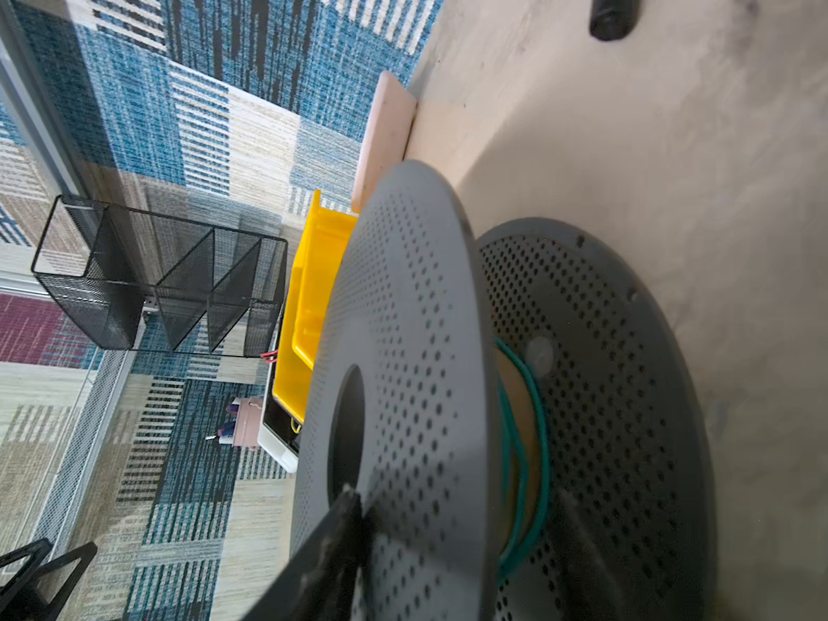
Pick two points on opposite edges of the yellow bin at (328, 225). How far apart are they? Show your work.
Physical size ≈ 18.1 cm
Opposite edges: (282, 405), (333, 211)
Size in pixels = √((333 − 282)² + (405 − 211)²) = 201 px
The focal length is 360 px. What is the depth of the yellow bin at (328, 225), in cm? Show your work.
Distance = focal length × physical size ÷ size in pixels = 360 × 18.1 ÷ 201 = 32.4 cm
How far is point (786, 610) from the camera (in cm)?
7.1
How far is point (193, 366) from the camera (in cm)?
86.7
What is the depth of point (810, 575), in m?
0.069
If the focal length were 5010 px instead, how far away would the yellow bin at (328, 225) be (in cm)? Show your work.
Distance = focal length × physical size ÷ size in pixels = 5010 × 18.1 ÷ 201 = 451.1 cm
